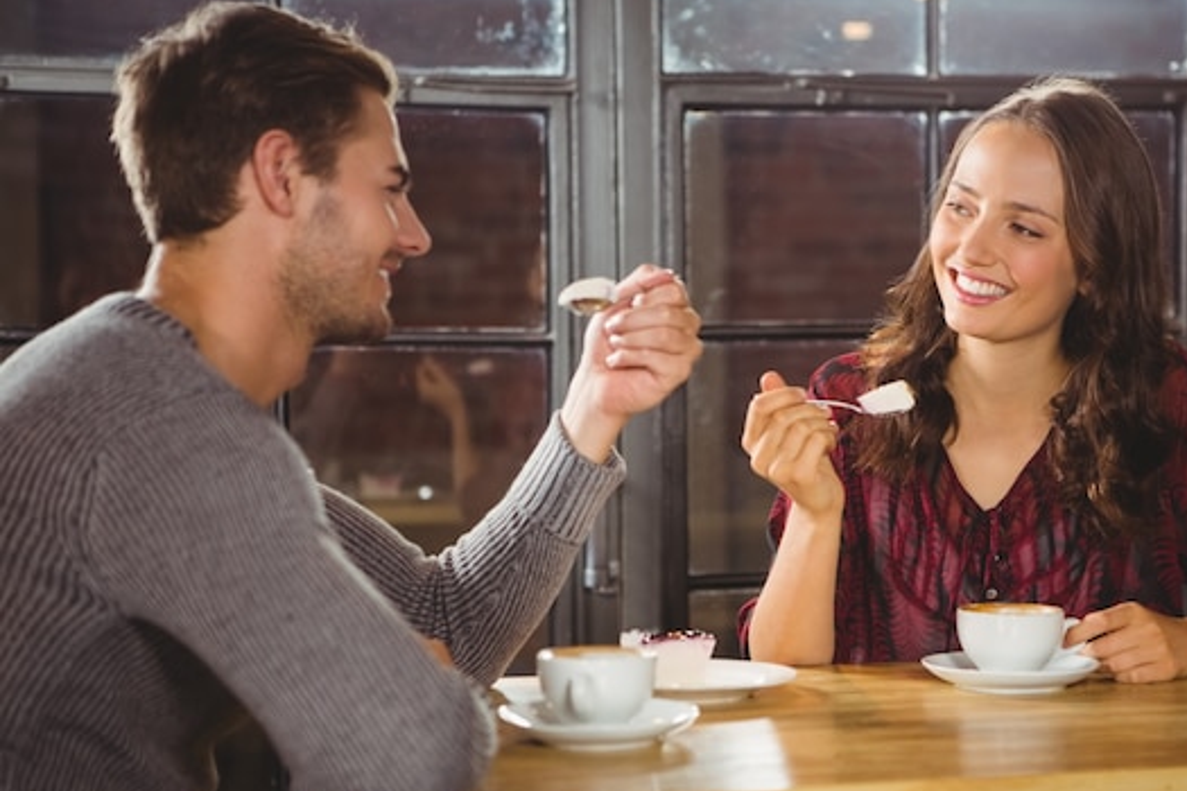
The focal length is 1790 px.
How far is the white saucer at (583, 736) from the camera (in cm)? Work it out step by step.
Edges: (498, 716), (699, 711)
Physical size ≈ 16.5 cm
Size in pixels = √((699 - 498)² + (716 - 711)²) = 201 px
Distance = focal length × physical size / size in pixels = 1790 × 16.5 / 201 = 146.9 cm
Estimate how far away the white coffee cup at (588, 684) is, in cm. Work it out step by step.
Edges: (538, 680), (654, 680)
Physical size ≈ 9.5 cm
Size in pixels = 654 - 538 = 116 px
Distance = focal length × physical size / size in pixels = 1790 × 9.5 / 116 = 146.6 cm
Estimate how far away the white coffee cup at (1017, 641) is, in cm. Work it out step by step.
Edges: (957, 636), (1065, 636)
Physical size ≈ 10.5 cm
Size in pixels = 1065 - 957 = 108 px
Distance = focal length × physical size / size in pixels = 1790 × 10.5 / 108 = 174.0 cm
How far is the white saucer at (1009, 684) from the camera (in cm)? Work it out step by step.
Edges: (923, 668), (1098, 666)
Physical size ≈ 17.0 cm
Size in pixels = √((1098 - 923)² + (668 - 666)²) = 175 px
Distance = focal length × physical size / size in pixels = 1790 × 17.0 / 175 = 173.9 cm
